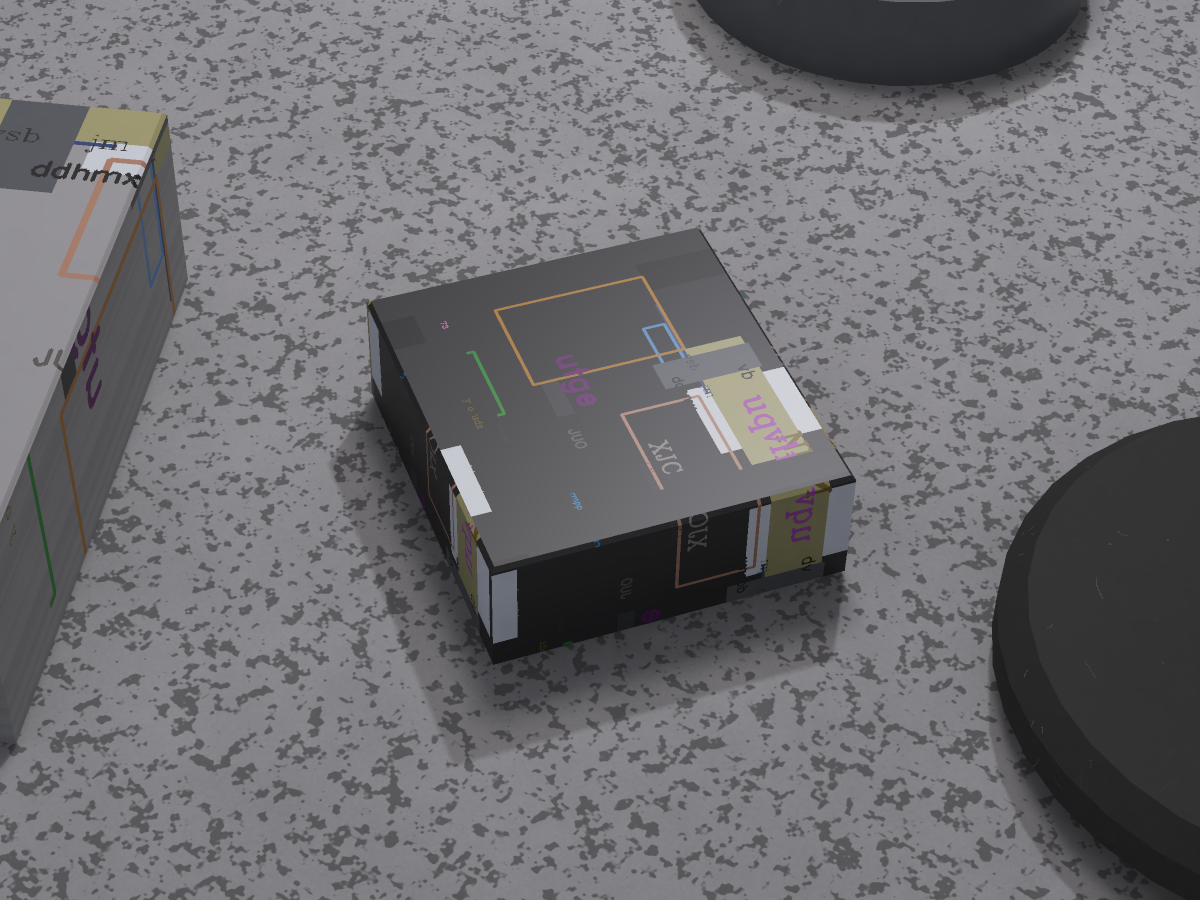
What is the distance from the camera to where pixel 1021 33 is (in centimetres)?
60.8

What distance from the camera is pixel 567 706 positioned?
468 millimetres

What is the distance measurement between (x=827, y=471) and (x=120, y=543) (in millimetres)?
139

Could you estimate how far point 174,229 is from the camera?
535 mm

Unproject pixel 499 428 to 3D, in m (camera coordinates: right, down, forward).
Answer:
(-0.019, -0.004, 0.482)

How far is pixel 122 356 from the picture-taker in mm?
504

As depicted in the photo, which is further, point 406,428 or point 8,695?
point 406,428

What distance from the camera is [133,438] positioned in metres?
0.516

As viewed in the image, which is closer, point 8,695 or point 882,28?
point 8,695

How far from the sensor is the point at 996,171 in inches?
23.02

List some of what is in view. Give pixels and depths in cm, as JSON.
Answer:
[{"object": "box", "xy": [606, 442], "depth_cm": 48.0}]

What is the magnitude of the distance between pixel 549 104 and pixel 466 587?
0.162m

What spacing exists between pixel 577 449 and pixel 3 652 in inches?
4.41

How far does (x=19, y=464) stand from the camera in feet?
1.462

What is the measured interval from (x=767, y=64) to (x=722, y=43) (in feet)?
0.045

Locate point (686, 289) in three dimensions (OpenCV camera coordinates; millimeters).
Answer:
(18, -33, 512)

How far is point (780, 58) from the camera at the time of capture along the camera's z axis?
613 mm

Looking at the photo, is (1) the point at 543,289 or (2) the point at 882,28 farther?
(2) the point at 882,28
